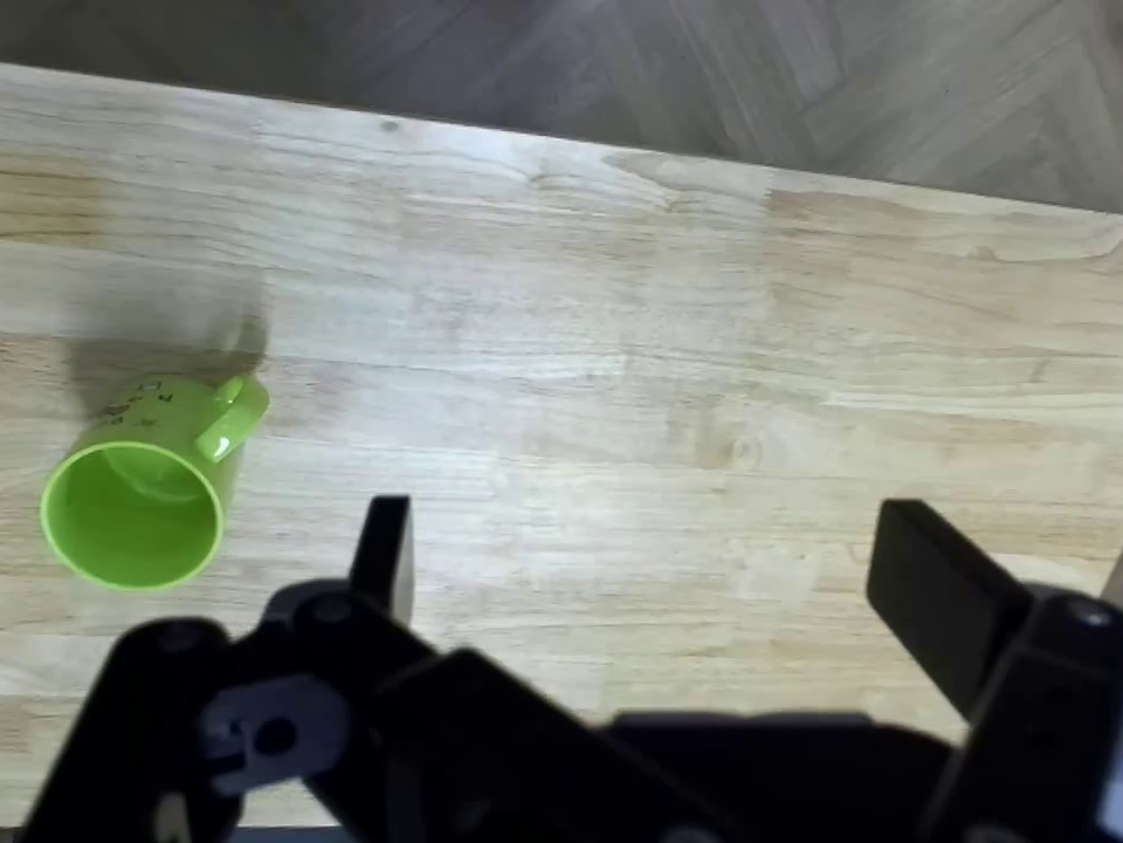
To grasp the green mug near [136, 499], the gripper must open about 7.6 centimeters.
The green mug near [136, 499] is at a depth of 49.6 centimeters.
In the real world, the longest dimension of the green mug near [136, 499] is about 11.8 centimeters.
